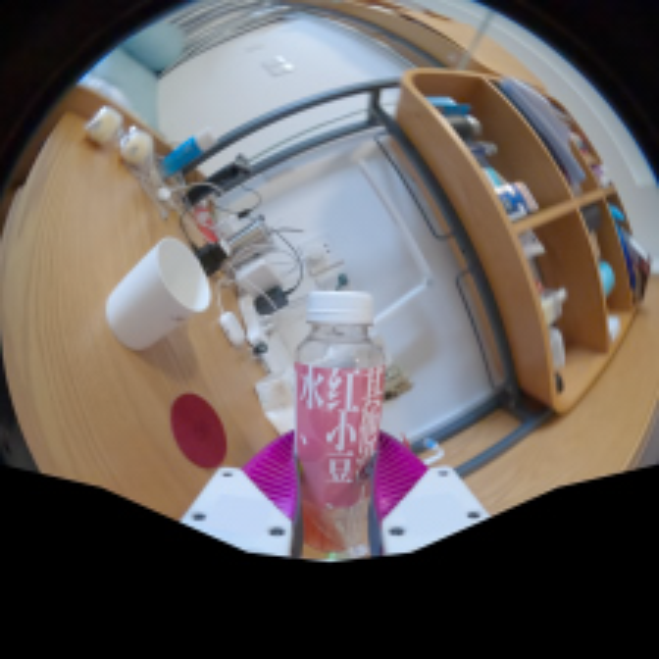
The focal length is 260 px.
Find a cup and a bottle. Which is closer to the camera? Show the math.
Cup: at (157, 278), depth: about 15.6 cm
Bottle: at (339, 372), depth: about 10.4 cm
Depths: 10.4 < 15.6
Closer: bottle
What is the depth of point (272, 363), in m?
0.499
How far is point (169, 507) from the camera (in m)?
0.137
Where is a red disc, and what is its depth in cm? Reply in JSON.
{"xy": [198, 430], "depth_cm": 23.2}
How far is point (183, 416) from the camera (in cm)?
22.2
